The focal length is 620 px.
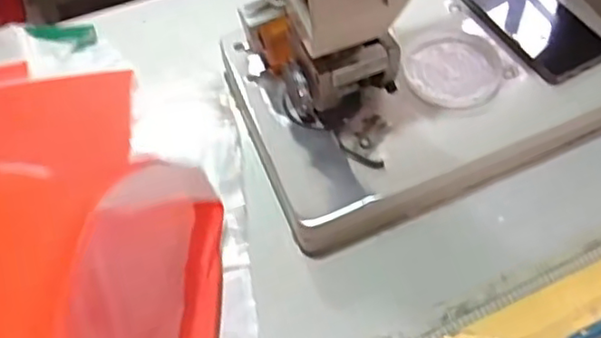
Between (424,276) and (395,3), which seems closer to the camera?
(395,3)

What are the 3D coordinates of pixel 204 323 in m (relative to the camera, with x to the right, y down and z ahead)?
(-0.068, 0.113, 0.496)

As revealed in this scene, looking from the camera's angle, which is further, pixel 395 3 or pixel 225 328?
pixel 225 328

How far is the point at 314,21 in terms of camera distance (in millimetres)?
419

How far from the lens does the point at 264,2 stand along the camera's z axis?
1.777ft

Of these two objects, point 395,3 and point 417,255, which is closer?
point 395,3

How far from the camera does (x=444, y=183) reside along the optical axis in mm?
526

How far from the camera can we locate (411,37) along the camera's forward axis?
59.3 centimetres

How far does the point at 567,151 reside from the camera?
0.545 meters

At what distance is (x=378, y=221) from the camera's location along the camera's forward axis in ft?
1.753

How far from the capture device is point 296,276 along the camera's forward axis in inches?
20.81

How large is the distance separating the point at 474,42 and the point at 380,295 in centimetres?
25.6

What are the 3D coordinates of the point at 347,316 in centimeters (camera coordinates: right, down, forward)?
(4.0, 11.4, 50.7)

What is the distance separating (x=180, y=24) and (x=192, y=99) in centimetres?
11.3

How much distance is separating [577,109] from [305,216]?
0.877 feet

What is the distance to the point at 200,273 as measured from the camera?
51.3cm

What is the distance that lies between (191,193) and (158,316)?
0.343 feet

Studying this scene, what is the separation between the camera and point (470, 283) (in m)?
0.511

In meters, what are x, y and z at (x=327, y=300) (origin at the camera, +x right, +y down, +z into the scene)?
(0.025, 0.103, 0.516)

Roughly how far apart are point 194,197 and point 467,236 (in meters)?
0.232

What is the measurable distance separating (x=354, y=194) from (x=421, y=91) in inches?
4.78
